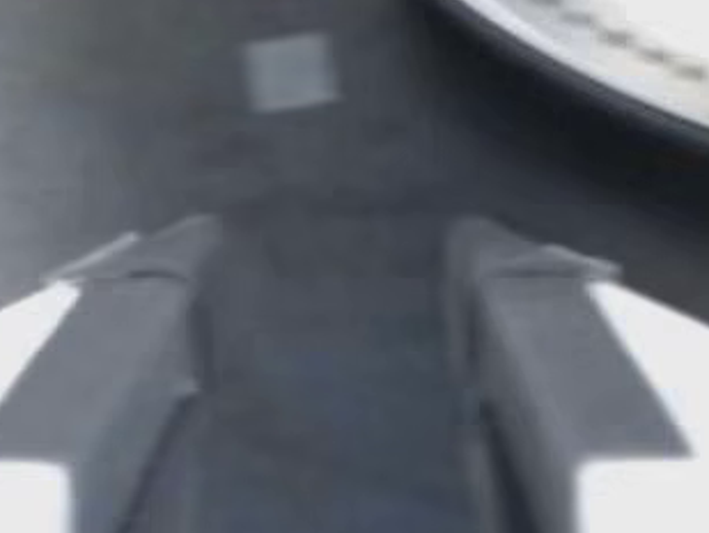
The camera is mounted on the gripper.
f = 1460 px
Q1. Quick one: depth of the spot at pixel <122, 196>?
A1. about 36.0 cm

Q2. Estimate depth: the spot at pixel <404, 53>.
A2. about 36.5 cm

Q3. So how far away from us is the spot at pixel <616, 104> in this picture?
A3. about 32.2 cm

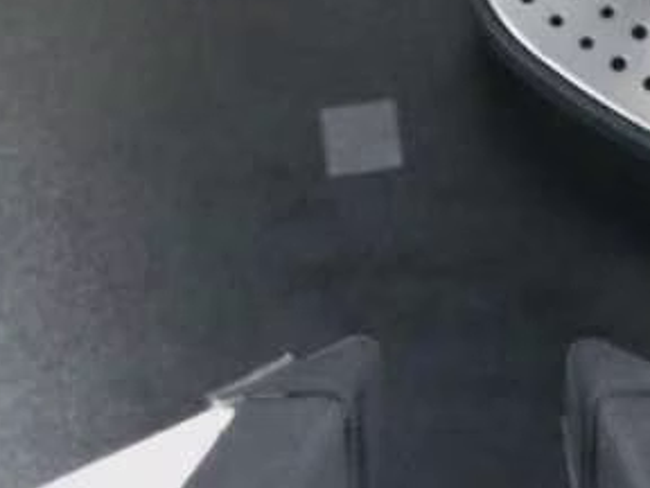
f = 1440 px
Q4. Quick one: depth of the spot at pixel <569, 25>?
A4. about 33.6 cm

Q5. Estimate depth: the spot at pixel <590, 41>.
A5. about 33.6 cm

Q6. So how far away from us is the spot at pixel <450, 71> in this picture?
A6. about 37.3 cm

